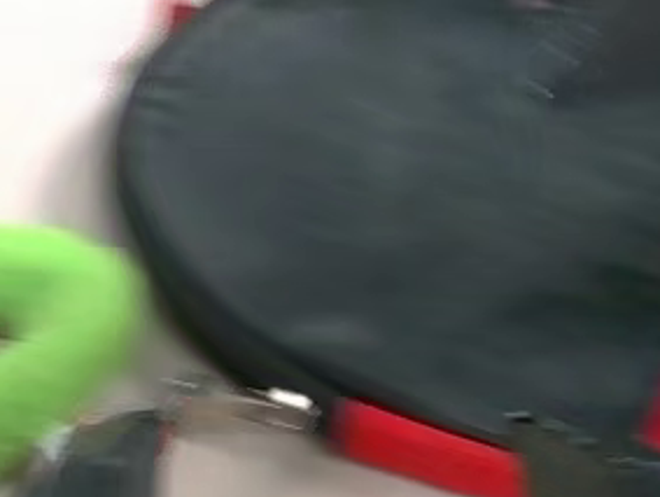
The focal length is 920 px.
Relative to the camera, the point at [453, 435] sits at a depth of 17 centimetres.
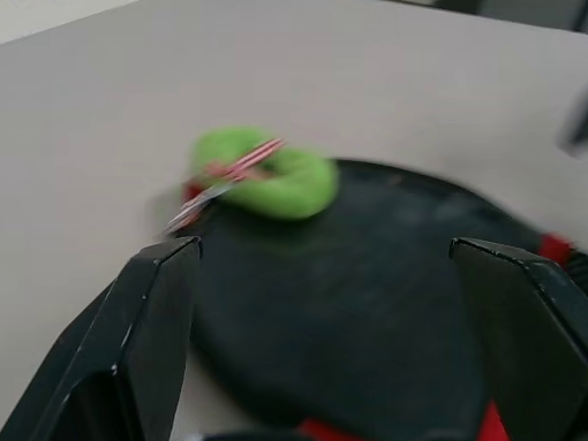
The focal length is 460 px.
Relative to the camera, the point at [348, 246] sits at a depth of 23 centimetres.
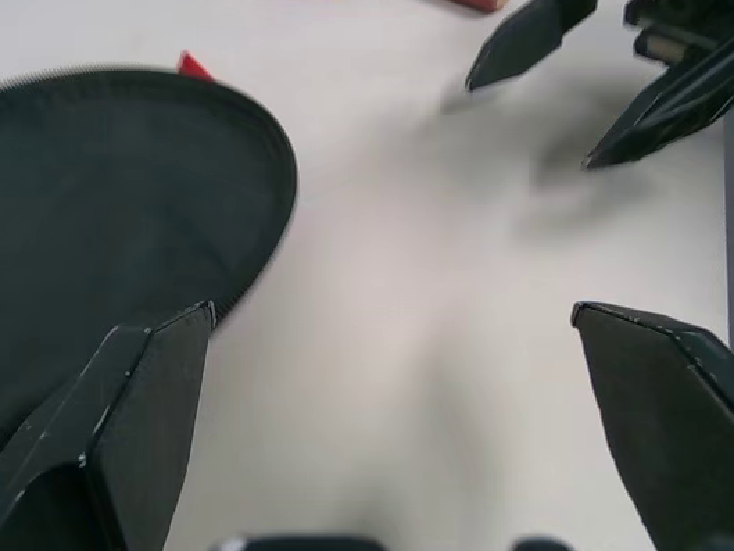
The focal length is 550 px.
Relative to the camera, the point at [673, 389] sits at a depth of 7 centimetres.
